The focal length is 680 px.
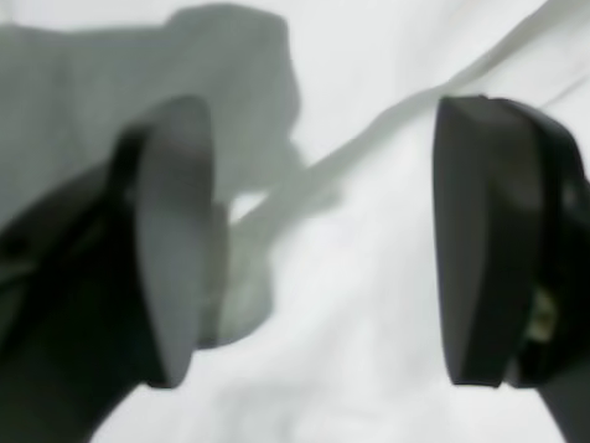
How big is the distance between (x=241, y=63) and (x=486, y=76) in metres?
0.064

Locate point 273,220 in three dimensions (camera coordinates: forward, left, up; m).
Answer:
(0.173, 0.005, 0.000)

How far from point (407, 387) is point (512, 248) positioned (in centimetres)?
12.2

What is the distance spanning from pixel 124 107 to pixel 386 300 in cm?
8.5

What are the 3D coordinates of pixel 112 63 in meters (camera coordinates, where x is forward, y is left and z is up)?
(0.154, 0.041, 0.036)

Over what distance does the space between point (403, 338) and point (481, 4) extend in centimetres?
9.3

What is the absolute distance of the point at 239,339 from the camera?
0.182 m

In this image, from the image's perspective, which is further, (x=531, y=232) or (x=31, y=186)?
(x=31, y=186)

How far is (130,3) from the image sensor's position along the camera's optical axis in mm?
150

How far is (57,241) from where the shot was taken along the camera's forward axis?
85 mm

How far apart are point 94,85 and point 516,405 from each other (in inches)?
6.02

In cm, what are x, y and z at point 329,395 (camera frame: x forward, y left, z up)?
(19.2, -1.0, -4.9)

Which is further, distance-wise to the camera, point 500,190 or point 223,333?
point 223,333

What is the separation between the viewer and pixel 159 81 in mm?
157

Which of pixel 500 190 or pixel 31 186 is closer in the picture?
pixel 500 190

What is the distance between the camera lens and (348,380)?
7.57 inches

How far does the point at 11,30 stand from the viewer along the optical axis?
0.485 ft

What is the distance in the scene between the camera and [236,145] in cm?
16.5

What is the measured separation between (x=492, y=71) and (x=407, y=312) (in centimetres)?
7.0

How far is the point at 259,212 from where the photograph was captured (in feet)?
0.562

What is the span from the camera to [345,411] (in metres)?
0.195
